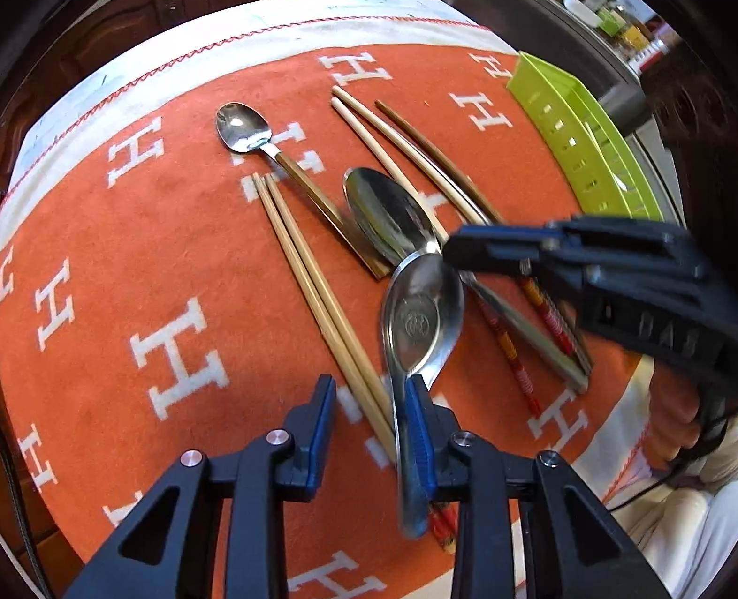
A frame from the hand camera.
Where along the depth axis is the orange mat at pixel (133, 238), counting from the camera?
11.8 cm or so.
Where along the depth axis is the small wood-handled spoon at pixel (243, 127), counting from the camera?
13.5 cm or so.
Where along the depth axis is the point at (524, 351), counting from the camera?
15.0 cm or so.
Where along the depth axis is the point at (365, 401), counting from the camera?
12.6 cm or so.
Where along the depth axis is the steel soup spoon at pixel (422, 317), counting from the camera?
13.5 cm or so.
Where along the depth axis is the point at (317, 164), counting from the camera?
14.7 cm or so.
